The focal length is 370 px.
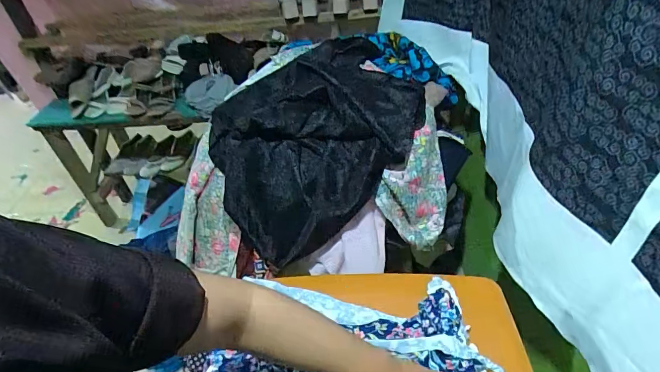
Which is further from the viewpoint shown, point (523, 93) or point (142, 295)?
point (523, 93)

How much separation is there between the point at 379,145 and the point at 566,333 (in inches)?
18.68

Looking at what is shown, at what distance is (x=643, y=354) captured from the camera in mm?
507

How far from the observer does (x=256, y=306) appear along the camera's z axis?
0.371 meters

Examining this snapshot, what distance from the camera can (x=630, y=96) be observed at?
421 mm

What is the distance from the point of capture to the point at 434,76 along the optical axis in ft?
2.927

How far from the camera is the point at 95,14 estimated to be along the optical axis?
128.4 cm

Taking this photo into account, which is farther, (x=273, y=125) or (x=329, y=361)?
(x=273, y=125)

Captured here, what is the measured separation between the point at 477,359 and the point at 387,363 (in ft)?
0.567

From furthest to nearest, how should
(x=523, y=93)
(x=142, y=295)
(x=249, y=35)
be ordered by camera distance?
1. (x=249, y=35)
2. (x=523, y=93)
3. (x=142, y=295)

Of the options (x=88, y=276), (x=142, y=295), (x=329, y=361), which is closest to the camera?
(x=88, y=276)

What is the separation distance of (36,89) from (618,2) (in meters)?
1.589

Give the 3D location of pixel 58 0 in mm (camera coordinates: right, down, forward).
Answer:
(-932, -637, 1273)

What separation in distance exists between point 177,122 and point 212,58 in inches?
10.21

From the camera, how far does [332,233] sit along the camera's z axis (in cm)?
79.9

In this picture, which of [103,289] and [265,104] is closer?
[103,289]

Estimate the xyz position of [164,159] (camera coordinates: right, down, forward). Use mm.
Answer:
(-718, -113, 1608)

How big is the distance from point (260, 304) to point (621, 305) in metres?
0.503

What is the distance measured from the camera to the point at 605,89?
0.442 metres

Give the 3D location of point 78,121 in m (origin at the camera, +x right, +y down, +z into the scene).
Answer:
(-0.867, -0.222, 1.280)

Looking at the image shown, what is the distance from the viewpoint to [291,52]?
0.883m

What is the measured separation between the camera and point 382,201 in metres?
0.810

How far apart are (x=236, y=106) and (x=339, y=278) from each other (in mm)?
454
